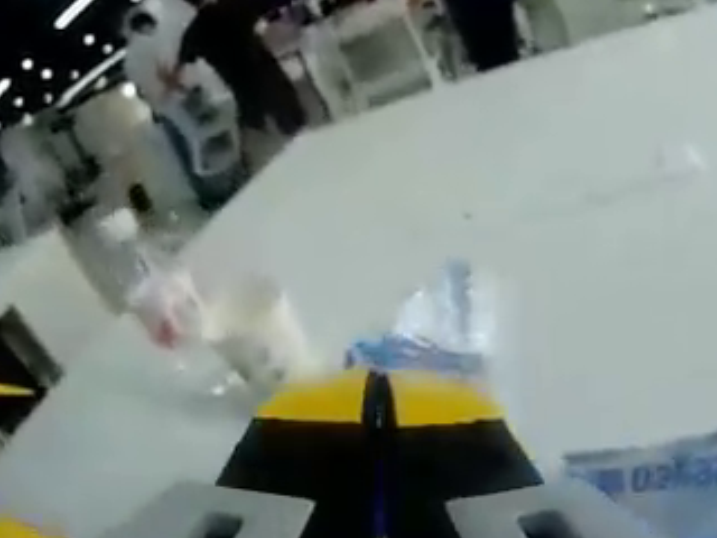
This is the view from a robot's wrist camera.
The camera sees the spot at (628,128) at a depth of 1.5ft.
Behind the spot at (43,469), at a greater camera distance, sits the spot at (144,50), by 9.2ft.
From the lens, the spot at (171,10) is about 10.5ft away.
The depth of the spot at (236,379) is 1.4ft.
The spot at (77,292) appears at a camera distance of 6.1ft.
